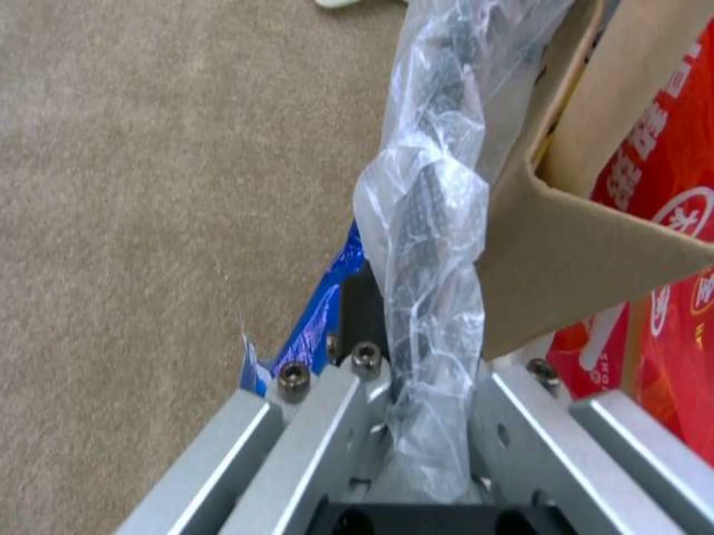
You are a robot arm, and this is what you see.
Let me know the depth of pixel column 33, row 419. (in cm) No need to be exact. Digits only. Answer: 36
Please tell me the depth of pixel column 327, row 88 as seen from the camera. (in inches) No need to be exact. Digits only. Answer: 20
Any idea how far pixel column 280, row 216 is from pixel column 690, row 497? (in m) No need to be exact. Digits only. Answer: 0.42
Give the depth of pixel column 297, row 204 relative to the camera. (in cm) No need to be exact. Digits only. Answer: 46
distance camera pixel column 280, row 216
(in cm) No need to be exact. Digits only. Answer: 45
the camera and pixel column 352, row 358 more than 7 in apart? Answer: nope
